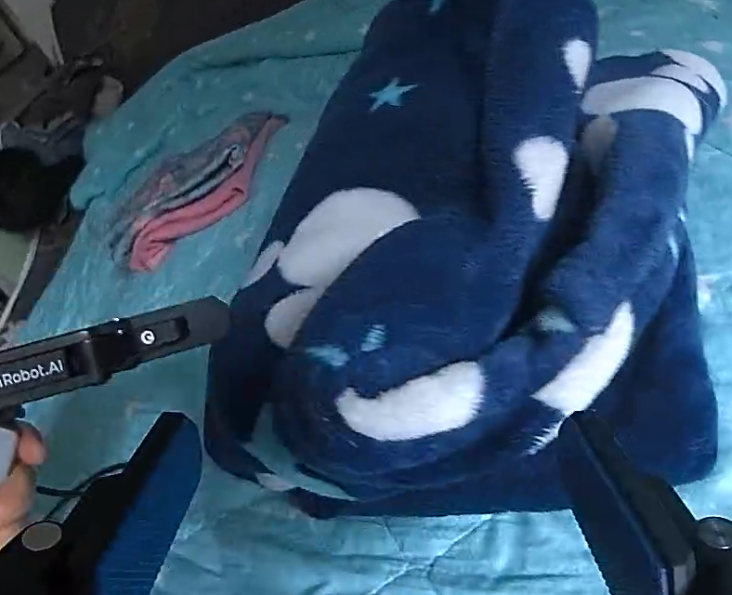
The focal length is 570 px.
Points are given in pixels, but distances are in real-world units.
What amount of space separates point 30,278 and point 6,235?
13.0 cm

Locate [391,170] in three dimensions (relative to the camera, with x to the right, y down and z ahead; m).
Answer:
(0.011, -0.055, 0.247)

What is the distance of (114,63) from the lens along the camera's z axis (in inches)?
54.01

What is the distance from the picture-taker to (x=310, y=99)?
892 millimetres

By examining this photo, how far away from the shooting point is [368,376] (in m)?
0.19

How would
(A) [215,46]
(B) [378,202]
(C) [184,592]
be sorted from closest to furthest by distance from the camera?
(B) [378,202]
(C) [184,592]
(A) [215,46]

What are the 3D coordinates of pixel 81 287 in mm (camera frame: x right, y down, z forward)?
(-511, -13, 940)

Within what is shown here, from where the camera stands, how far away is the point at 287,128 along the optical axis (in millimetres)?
686

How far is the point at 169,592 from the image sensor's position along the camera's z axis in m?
0.28

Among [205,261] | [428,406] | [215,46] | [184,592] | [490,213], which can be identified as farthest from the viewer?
[215,46]

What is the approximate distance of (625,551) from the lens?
0.260ft

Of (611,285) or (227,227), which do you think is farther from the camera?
(227,227)

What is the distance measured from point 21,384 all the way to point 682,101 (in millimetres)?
293

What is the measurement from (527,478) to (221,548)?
0.18 meters

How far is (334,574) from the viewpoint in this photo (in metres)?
0.25

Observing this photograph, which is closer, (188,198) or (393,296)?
(393,296)

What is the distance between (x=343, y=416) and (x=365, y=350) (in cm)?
2.3

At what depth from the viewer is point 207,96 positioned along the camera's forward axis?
3.573 feet

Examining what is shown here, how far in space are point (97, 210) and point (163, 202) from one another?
2.298 feet

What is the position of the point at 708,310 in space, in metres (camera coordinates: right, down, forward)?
(0.164, 0.008, 0.241)

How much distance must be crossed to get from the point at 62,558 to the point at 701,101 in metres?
0.29

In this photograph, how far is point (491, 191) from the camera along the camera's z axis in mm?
209
